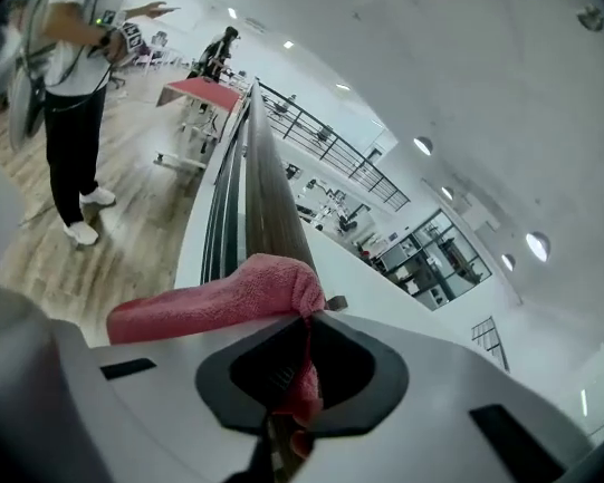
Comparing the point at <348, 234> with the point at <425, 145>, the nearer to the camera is the point at <425, 145>.
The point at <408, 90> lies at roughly 2.81 m from the camera.
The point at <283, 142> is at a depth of 3.90 m.
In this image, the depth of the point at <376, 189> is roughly 6.34 m.
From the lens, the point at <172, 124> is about 1.89 m away.
